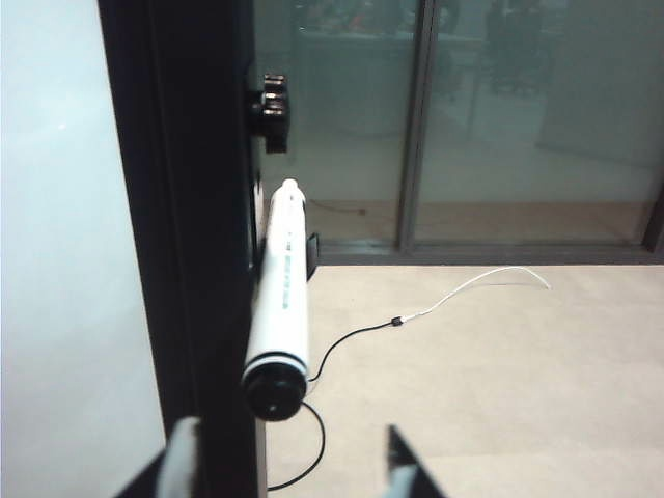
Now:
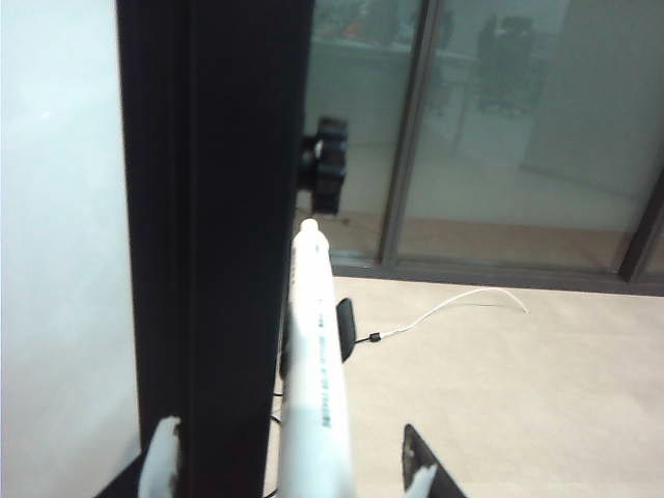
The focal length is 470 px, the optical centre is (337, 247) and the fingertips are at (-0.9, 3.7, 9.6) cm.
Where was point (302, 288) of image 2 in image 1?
[276, 226]
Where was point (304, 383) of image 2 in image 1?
[271, 285]
